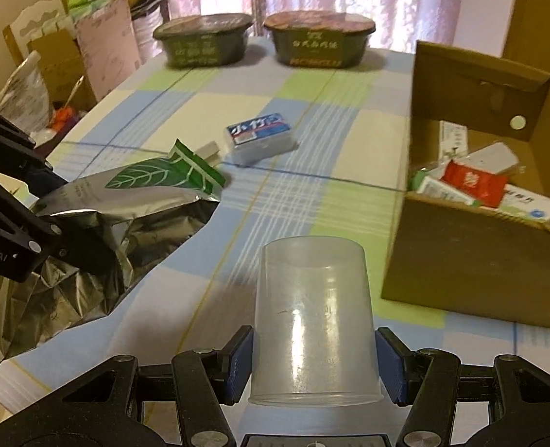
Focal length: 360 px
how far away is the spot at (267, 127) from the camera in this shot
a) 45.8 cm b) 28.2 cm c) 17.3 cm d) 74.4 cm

a

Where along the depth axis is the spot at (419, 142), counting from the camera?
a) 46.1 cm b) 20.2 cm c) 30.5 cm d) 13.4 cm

a

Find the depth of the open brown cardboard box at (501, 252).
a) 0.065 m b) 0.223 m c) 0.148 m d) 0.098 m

b

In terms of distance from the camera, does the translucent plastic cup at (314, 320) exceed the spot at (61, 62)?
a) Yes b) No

b

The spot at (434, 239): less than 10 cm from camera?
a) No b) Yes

a

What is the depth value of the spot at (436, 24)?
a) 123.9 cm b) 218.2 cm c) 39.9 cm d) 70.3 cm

a

